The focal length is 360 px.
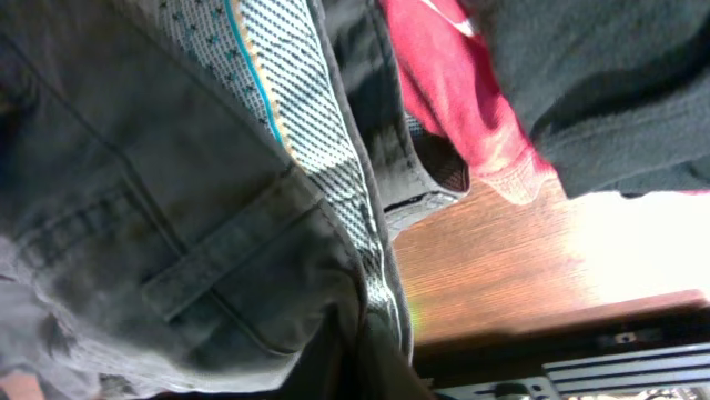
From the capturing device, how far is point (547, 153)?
0.400 feet

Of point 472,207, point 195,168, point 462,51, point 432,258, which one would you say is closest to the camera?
point 462,51

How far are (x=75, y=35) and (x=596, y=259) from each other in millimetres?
266

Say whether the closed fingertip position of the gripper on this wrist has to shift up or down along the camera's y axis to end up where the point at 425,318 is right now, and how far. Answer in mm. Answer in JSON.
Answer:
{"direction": "down", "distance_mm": 49}

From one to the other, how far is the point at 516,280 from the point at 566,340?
73 mm

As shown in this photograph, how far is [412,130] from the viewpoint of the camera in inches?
5.94

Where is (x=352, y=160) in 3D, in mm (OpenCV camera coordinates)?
(0, -13, 124)

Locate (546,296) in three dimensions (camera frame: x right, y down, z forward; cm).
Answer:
(12.0, 6.0, 22.0)

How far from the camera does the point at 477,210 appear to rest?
0.182 meters

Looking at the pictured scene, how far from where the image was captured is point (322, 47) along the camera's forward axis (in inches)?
4.65

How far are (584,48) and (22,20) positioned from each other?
0.196 meters

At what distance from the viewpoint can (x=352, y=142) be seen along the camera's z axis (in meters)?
0.124

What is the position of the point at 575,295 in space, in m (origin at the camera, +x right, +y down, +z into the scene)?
(0.136, 0.058, 0.217)

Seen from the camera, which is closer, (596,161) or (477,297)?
(596,161)

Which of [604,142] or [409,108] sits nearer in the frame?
[604,142]

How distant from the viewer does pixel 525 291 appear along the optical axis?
220mm

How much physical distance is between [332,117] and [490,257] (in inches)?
5.20

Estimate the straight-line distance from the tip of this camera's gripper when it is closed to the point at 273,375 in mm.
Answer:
66

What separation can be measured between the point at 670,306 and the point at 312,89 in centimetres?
24.4

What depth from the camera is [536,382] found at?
23.5 centimetres

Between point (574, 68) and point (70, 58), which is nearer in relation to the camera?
point (574, 68)

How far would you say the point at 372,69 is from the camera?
134mm

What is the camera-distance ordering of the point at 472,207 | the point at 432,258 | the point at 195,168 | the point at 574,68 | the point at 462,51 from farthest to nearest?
1. the point at 432,258
2. the point at 472,207
3. the point at 195,168
4. the point at 462,51
5. the point at 574,68

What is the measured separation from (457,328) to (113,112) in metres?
0.242

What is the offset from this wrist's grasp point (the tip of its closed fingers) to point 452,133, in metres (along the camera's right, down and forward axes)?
(0.039, -0.060, 0.045)

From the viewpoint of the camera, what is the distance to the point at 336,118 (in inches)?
4.84

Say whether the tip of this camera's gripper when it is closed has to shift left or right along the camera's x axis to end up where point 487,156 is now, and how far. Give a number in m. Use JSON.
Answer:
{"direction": "right", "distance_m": 0.052}
